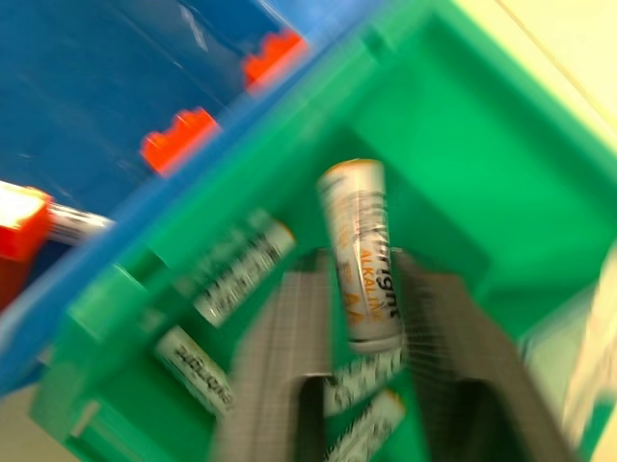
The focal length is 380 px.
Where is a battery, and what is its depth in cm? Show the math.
Location: (352, 188)
Edges: (349, 161), (371, 352)
Apparent size = sqrt((371 - 349)**2 + (352 - 161)**2) = 192 px
True size ~ 4.9 cm
Depth = focal length * true size / apparent size = 380 * 4.9 / 192 = 9.7 cm
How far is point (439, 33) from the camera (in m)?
0.12
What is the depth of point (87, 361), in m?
0.09
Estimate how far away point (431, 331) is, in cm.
6.5
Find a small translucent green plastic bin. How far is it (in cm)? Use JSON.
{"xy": [530, 173], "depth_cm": 13.3}
